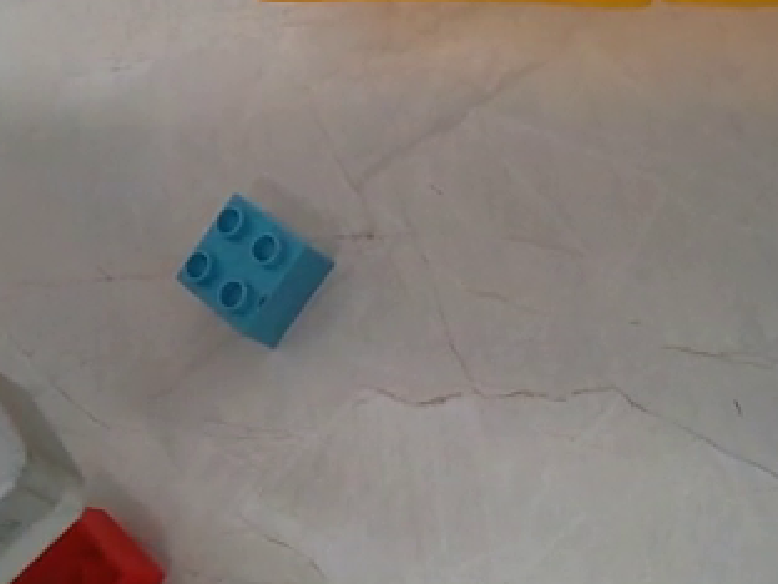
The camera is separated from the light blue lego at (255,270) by 0.282 m.
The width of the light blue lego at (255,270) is 0.037 m.
